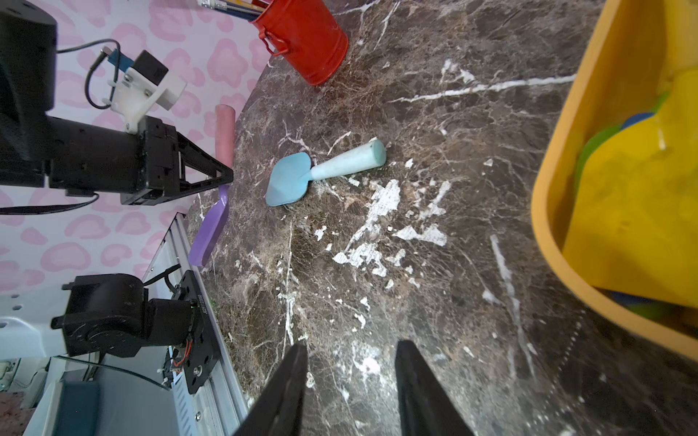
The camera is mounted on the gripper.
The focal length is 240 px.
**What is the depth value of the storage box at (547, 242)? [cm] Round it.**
11 centimetres

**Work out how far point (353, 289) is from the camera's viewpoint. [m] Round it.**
0.24 metres

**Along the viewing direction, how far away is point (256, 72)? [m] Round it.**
0.59 metres

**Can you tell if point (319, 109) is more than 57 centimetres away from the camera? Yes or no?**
no

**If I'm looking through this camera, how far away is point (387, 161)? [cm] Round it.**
27 centimetres

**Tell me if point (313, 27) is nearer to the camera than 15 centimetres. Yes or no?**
no

